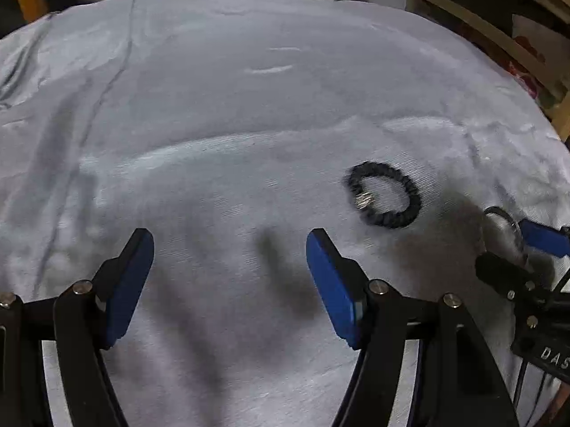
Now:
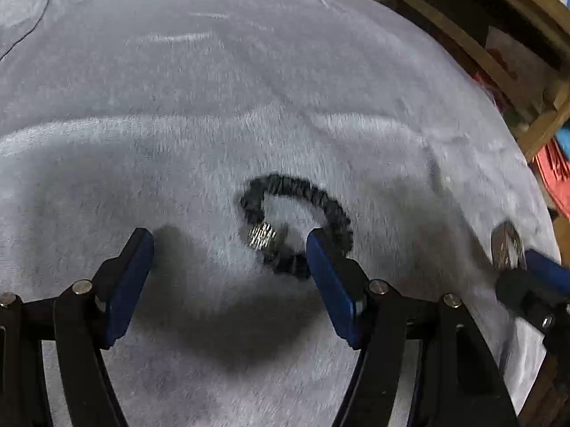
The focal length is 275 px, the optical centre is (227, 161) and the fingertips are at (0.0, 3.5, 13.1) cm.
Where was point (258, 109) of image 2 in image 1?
[343, 121]
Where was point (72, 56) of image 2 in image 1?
[180, 89]
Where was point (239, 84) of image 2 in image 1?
[325, 103]
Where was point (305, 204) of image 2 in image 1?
[387, 180]
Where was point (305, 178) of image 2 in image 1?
[386, 162]
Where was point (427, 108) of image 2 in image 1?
[467, 104]
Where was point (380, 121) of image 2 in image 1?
[430, 119]
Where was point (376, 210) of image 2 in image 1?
[434, 182]
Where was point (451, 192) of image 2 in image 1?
[489, 167]
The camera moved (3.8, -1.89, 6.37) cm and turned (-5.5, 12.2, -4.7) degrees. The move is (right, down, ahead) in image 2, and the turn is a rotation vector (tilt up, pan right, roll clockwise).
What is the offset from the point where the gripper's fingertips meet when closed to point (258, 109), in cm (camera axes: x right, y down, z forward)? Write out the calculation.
Match in image 1: (343, 121)
Lens distortion: too large to triangulate
Depth by eye ~ 17.8 cm
Right of the camera ~ 2.1 cm
Down from the camera ~ -3.5 cm
From the fingertips = (right, down, depth) - fingertips = (2.1, -3.5, 17.8) - (0.0, 3.5, 13.1) = (2.1, -7.0, 4.7) cm
Between the fingers? no
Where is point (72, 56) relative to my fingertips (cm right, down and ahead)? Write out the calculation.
Match in image 1: (180, 89)
Lens distortion: too large to triangulate
Depth by eye ~ 21.8 cm
Right of the camera ~ -14.8 cm
Down from the camera ~ -10.1 cm
From the fingertips = (right, down, depth) - fingertips = (-14.8, -10.1, 21.8) - (0.0, 3.5, 13.1) = (-14.8, -13.6, 8.7) cm
Between the fingers? no
